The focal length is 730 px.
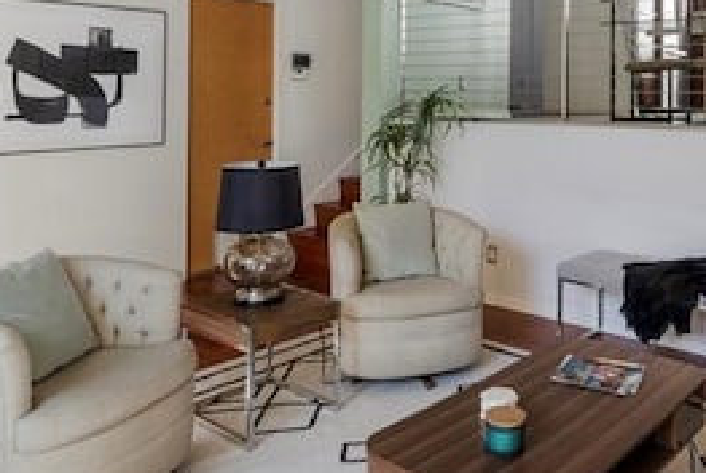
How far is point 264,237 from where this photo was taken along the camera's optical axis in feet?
11.1

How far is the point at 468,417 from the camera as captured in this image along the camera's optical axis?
2347 millimetres

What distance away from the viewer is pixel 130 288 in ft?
10.1

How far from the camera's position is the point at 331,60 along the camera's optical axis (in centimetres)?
615

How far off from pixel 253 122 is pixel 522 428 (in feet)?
13.4

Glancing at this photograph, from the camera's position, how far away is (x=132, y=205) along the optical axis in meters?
5.33

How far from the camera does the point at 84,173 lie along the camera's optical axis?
5.08m

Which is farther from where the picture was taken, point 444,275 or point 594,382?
point 444,275

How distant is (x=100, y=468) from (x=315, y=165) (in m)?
3.88

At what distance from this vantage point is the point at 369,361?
3.59 metres

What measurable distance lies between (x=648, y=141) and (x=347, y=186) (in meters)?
2.74

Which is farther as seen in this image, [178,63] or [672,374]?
[178,63]

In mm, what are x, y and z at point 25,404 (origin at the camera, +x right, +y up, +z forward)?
(-940, -476, 2511)

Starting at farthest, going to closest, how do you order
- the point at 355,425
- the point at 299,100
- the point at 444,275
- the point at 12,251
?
the point at 299,100 > the point at 12,251 > the point at 444,275 > the point at 355,425

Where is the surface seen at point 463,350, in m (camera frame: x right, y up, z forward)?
(0.56, -0.55, 3.65)

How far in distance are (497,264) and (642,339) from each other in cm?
149

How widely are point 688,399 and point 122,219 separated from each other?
396cm

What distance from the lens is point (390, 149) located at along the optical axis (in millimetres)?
5055

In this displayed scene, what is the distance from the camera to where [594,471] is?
197cm

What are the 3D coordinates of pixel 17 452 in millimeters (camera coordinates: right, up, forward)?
(-953, -614, 2513)

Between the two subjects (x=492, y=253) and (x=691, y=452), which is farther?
(x=492, y=253)

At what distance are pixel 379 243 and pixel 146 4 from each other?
2.55m

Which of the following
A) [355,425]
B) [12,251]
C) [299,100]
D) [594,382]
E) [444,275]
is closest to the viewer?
[594,382]
